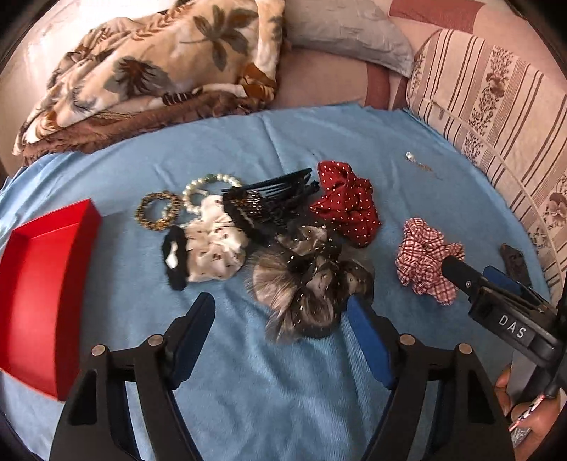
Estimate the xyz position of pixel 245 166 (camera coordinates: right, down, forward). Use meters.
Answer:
(-0.050, -0.096, 0.280)

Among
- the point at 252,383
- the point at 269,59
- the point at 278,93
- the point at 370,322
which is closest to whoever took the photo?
the point at 370,322

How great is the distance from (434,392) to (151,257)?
299 mm

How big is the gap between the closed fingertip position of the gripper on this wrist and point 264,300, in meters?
0.032

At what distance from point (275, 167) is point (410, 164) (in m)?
0.236

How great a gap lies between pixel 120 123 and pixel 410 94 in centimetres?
72.4

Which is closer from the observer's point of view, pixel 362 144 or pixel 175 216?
pixel 175 216

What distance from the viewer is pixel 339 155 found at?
1.012ft

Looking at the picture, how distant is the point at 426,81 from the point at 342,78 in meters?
0.234

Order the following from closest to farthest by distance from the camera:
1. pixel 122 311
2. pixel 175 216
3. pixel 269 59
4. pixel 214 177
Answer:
pixel 122 311 → pixel 175 216 → pixel 214 177 → pixel 269 59

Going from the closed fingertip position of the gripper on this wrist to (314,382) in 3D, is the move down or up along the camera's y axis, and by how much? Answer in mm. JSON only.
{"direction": "down", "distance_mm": 73}

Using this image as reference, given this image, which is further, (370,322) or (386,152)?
(386,152)

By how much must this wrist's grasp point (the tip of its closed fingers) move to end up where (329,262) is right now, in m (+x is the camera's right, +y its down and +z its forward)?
(0.032, -0.018, 0.012)

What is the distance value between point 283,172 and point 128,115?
0.372 m

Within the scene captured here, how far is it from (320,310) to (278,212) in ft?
0.323

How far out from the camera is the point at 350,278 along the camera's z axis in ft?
0.475

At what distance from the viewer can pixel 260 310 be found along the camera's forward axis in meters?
0.171

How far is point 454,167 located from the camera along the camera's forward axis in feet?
1.106

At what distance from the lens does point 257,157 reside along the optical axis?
29.3 centimetres

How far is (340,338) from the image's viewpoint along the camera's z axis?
15.8 cm

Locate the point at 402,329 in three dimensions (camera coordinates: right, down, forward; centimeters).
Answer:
(10.7, 8.1, 16.0)

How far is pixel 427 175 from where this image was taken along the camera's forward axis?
0.994 feet

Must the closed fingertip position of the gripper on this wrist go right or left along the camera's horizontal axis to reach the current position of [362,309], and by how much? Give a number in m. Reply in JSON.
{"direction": "right", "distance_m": 0.038}

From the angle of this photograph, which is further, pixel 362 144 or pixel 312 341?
pixel 362 144

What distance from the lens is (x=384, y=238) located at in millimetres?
219

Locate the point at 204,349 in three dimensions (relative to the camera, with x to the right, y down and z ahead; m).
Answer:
(-0.061, 0.087, 0.147)

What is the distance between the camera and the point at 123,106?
0.969ft
